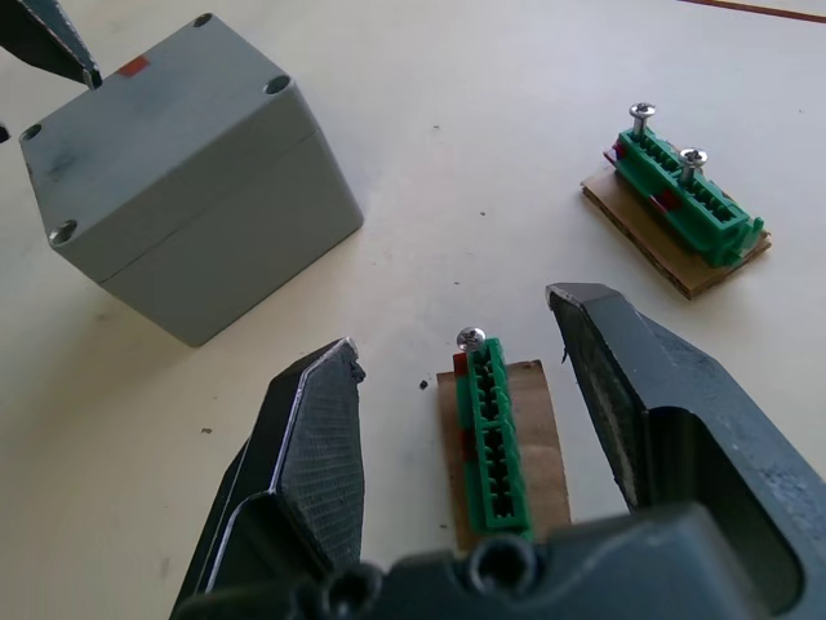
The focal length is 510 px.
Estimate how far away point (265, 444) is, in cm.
7.2
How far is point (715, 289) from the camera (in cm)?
13.7
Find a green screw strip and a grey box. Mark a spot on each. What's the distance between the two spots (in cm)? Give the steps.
Green screw strip: at (493, 439), depth ~ 11.6 cm
Grey box: at (180, 175), depth ~ 13.5 cm
Gap in the image plane ~ 10.5 cm
Depth gap = 13.5 - 11.6 = 1.9 cm
Distance = sqrt(gap in the image plane**2 + depth gap**2) = sqrt(10.5**2 + 1.9**2) = 10.7 cm
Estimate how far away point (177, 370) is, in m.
0.17
